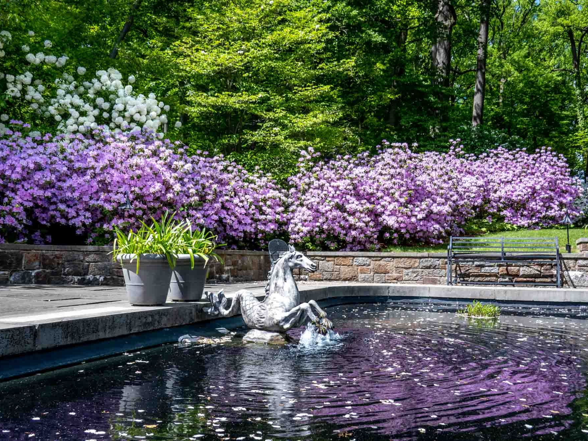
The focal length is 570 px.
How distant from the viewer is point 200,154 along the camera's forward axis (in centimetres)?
1474

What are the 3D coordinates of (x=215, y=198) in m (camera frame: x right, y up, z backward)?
(-1.64, 0.45, -11.90)

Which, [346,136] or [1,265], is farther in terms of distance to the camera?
[346,136]

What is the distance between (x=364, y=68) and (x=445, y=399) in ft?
57.1

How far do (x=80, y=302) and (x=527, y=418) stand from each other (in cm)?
462

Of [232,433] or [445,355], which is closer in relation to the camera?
[232,433]

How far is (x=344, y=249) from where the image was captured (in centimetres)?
1361

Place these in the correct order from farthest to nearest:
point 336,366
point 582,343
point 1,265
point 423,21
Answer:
point 423,21 → point 1,265 → point 582,343 → point 336,366

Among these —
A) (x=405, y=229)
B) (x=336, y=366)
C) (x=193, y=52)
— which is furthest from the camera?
(x=193, y=52)

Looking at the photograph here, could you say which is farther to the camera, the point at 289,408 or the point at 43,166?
the point at 43,166

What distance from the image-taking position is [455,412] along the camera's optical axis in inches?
128

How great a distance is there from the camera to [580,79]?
95.3 ft

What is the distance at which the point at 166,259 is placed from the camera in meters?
5.88

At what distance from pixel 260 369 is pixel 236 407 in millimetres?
1147

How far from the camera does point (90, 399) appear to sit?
11.2 feet

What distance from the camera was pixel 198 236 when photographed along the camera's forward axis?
23.7 ft

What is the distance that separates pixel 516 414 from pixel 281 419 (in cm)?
134

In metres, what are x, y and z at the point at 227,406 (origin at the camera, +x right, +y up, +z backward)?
(-0.39, -1.08, -3.31)

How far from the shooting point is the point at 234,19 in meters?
16.4

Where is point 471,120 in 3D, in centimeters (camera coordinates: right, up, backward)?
(823, 465, -2650)

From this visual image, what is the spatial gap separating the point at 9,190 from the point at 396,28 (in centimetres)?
1700

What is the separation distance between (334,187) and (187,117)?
7.29 m

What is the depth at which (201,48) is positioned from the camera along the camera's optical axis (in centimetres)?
1665
